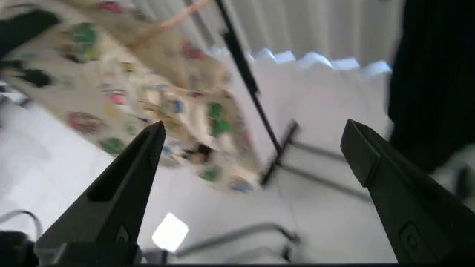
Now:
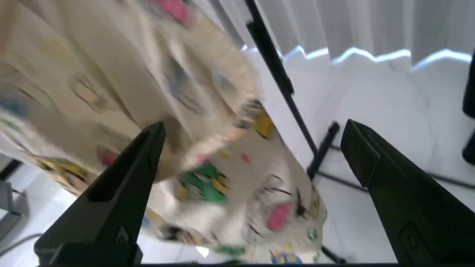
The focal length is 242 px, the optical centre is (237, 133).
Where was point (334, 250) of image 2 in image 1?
[290, 228]
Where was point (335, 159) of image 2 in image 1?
[293, 154]
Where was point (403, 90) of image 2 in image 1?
[350, 94]
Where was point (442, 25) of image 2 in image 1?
[379, 42]
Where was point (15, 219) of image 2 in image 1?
out of view
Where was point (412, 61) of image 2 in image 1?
[358, 68]
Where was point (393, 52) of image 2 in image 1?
[344, 59]
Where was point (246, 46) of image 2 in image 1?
[217, 47]
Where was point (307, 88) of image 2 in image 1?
[271, 89]
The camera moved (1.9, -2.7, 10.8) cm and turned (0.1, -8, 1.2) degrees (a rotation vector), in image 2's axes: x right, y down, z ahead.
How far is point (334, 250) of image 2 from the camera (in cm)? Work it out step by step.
Same point in image 1: (290, 228)
Lens distortion: small
Without the rotation = (290, 228) rotated by (-0.1, 8, -1.2) degrees = (329, 231)
Shift in y = 231 − 250 = -19 px
Pixels from centre = 231 − 133 = 98 px
Depth = (focal length × move down − pixels from centre × move ahead) / shift = (242 × (-2.7) − 98 × 10.8) / (-19) = (-653.4 − 1058.4) / (-19) = -1711.8 / (-19) = 90.1 cm
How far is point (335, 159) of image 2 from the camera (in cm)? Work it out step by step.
Same point in image 1: (293, 154)
Lens distortion: small
Without the rotation = (293, 154) rotated by (-0.1, 8, -1.2) degrees = (331, 154)
Shift in y = 154 − 159 = -5 px, too small to triangulate
Depth by eye ≈ 109.7 cm
